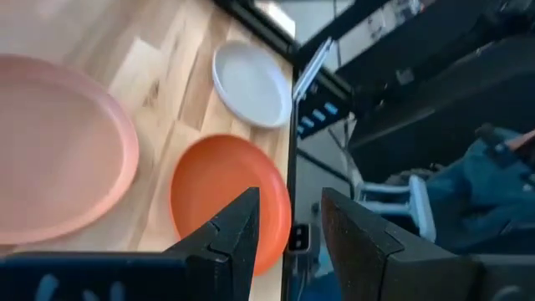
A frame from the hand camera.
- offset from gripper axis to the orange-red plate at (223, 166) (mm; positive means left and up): [80, -104]
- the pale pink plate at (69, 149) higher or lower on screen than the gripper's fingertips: higher
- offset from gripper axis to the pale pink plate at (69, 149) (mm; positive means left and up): [224, -39]
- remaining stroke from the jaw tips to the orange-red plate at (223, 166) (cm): 28.1
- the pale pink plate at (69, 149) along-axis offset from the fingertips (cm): 17.3
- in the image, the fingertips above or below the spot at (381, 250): above
